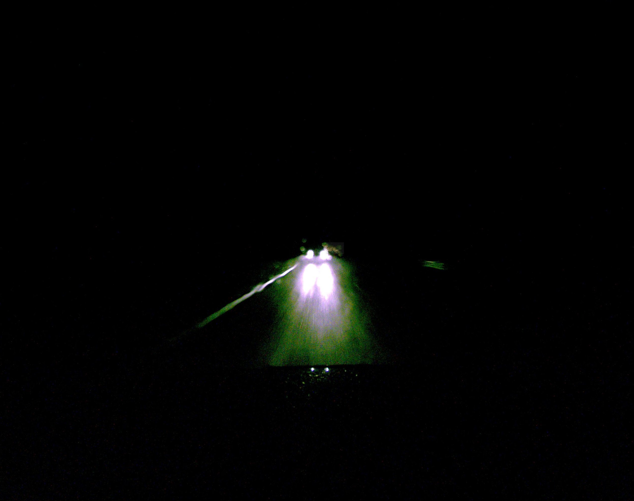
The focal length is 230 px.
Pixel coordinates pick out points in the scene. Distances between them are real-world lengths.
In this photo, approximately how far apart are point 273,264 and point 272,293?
9.94 m

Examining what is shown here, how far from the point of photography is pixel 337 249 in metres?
65.1

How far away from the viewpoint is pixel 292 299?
7.62 meters

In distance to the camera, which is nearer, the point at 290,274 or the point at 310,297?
the point at 310,297

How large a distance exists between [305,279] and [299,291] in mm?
3280

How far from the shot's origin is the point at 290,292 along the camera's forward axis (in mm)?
8937

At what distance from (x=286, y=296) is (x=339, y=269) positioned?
33.1ft

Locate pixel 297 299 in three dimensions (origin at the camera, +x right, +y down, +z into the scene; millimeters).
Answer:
(-648, 1613, 7616)

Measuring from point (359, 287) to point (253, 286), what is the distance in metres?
4.41

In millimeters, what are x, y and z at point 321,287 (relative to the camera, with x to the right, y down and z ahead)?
(185, 1576, 9756)

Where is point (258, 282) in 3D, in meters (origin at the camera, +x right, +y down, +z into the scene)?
(-2.58, 1.43, 10.19)

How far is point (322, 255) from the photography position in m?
26.3

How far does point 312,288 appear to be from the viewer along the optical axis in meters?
9.52

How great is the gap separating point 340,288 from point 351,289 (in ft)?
1.89

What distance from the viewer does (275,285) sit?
35.4 feet

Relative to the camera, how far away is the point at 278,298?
7713 millimetres

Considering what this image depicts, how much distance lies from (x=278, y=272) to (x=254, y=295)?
6.32 meters

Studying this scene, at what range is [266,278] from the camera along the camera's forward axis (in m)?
11.5

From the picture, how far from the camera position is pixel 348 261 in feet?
83.3
